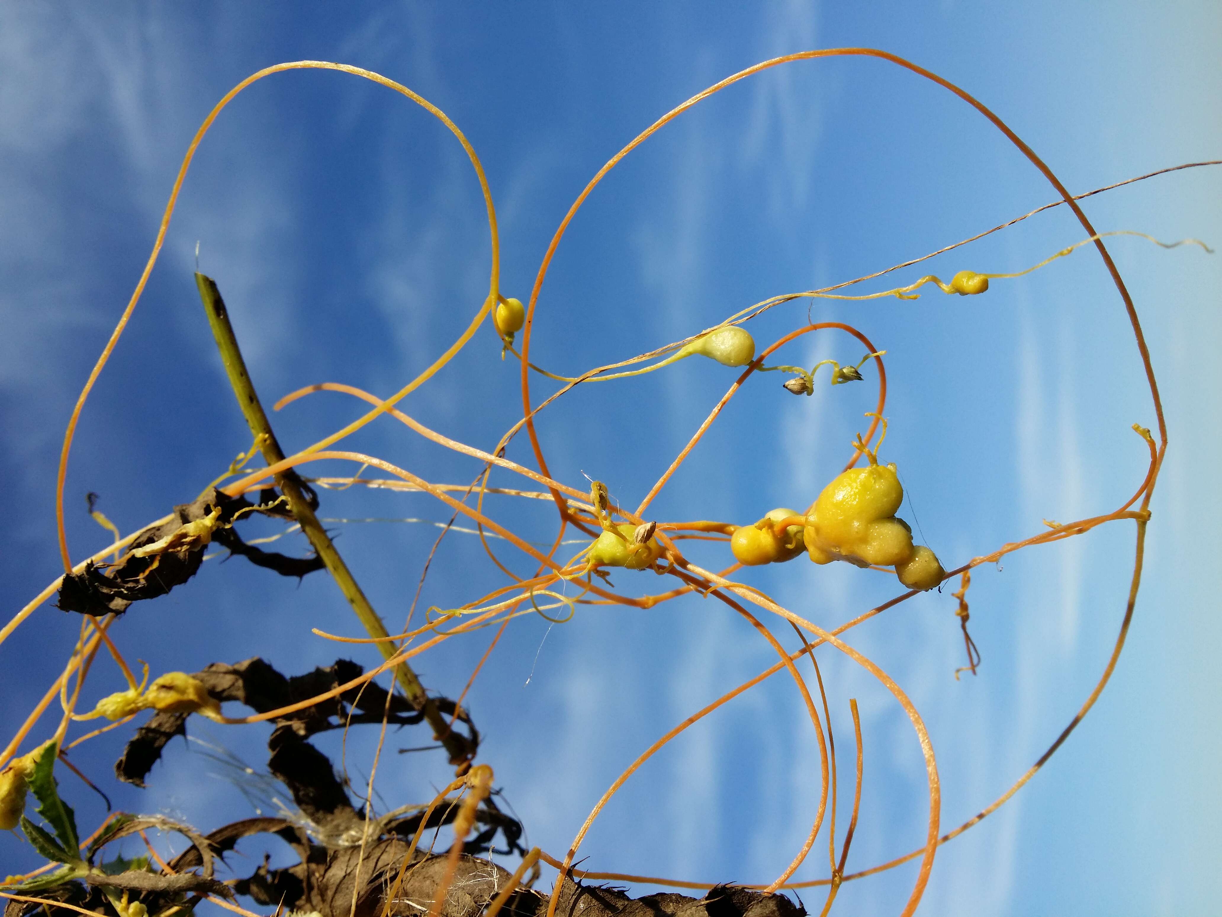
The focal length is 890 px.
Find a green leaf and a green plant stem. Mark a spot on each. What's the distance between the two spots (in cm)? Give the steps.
Green leaf: pixel (53, 801), depth ≈ 6.0 cm
Green plant stem: pixel (309, 519), depth ≈ 7.0 cm
Offset across the image ≈ 2.3 cm
Depth offset = 7.0 - 6.0 = 1.0 cm
Total distance = √(offset across the image² + depth offset²) = √(2.3² + 1.0²) = 2.5 cm
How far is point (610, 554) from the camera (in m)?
0.055
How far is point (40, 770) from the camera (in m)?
0.059
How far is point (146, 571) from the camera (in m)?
0.060
